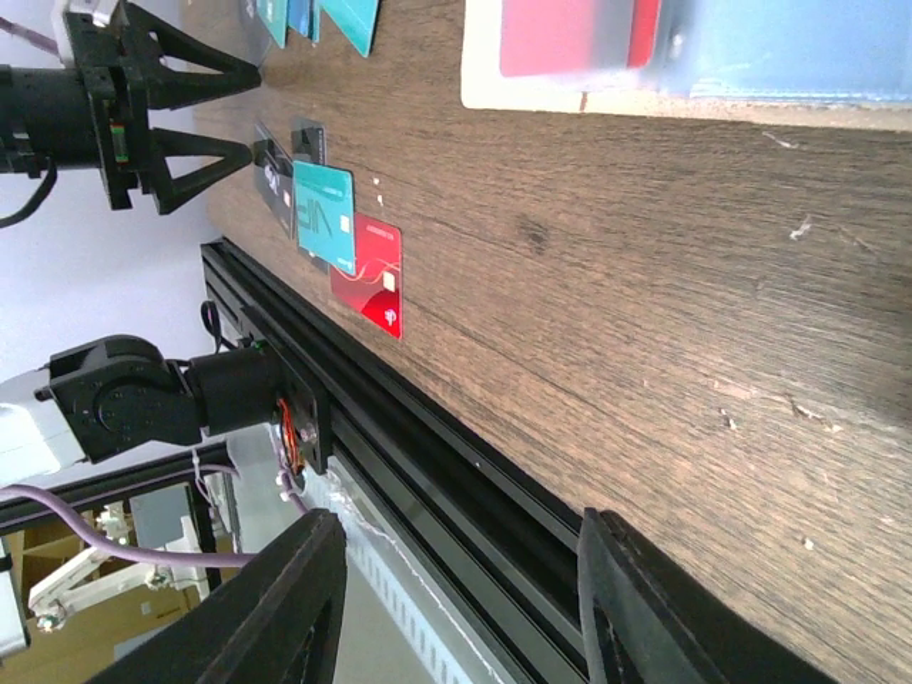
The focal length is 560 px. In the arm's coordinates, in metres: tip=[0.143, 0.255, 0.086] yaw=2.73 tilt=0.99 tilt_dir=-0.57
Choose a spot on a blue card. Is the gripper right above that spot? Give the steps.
Blue card: at (324, 188)
Spot straight below the gripper: (724, 432)
Offset right in the picture ≈ -0.247 m
Offset up in the picture ≈ 0.050 m
Picture right, in the arm's axes = (cos(yaw), sin(yaw)) = (cos(2.73), sin(2.73)) = (-0.916, 0.400)
Picture up, in the arm's axes = (-sin(yaw), cos(yaw)) = (-0.400, -0.916)
Move = offset right * picture right + offset up * picture up = -0.247 * (-0.916, 0.400) + 0.050 * (-0.400, -0.916) = (0.206, -0.145) m
Target = tip + move = (0.143, 0.255) + (0.206, -0.145) = (0.349, 0.110) m
Distance to move = sqrt(0.206^2 + (-0.145)^2) = 0.252 m
Lined up (within 0.02 m)? 0.252 >= 0.02, so no
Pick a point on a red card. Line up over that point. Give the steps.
Red card: at (372, 291)
Spot straight below the gripper: (724, 432)
Offset right in the picture ≈ -0.193 m
Offset up in the picture ≈ 0.001 m
Picture right, in the arm's axes = (cos(yaw), sin(yaw)) = (cos(2.73), sin(2.73)) = (-0.916, 0.400)
Picture up, in the arm's axes = (-sin(yaw), cos(yaw)) = (-0.400, -0.916)
Move = offset right * picture right + offset up * picture up = -0.193 * (-0.916, 0.400) + 0.001 * (-0.400, -0.916) = (0.176, -0.078) m
Target = tip + move = (0.143, 0.255) + (0.176, -0.078) = (0.319, 0.177) m
Distance to move = sqrt(0.176^2 + (-0.078)^2) = 0.193 m
Lined up already (within 0.02 m)? 0.193 >= 0.02, so no
